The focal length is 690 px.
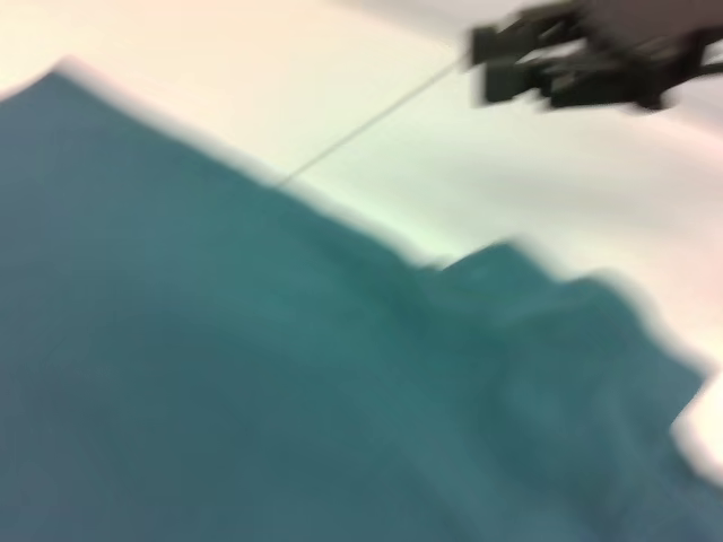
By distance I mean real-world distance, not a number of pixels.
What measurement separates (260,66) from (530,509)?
1.979ft

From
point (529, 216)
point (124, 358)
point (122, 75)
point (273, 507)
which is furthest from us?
point (122, 75)

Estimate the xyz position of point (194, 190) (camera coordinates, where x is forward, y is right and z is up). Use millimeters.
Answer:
(592, -137, 73)

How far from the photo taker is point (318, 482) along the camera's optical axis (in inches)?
14.61

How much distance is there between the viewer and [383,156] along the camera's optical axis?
2.190 ft

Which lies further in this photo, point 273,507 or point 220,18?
point 220,18

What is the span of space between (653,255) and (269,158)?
1.141 ft

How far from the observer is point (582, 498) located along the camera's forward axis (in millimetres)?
378

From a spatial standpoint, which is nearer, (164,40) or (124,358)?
(124,358)

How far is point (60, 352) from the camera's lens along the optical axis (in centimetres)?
43.3

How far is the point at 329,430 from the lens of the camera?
39.9 centimetres

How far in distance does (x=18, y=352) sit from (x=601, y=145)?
22.84 inches

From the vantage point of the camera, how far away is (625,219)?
61.6 centimetres

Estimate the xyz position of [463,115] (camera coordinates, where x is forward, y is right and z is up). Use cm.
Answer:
(75.0, 11.9, 17.3)

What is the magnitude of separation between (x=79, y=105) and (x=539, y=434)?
1.787ft

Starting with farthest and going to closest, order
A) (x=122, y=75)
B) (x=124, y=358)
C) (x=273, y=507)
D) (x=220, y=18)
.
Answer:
(x=220, y=18)
(x=122, y=75)
(x=124, y=358)
(x=273, y=507)

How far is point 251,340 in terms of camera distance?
1.499 feet

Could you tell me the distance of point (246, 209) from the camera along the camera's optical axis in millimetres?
575

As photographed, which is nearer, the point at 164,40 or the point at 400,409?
the point at 400,409

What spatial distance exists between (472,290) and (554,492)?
17.2 centimetres

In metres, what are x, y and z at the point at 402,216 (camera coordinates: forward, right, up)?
(0.592, 0.042, 0.051)

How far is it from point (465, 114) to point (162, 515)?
54.6cm

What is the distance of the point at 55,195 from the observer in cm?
56.9
